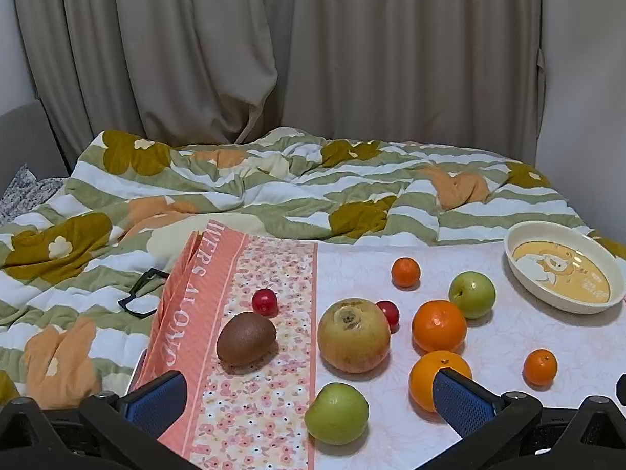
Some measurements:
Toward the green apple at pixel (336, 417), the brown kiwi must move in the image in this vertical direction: down.
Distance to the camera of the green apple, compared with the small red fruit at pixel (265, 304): closer.
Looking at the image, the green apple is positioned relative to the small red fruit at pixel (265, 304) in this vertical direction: down.
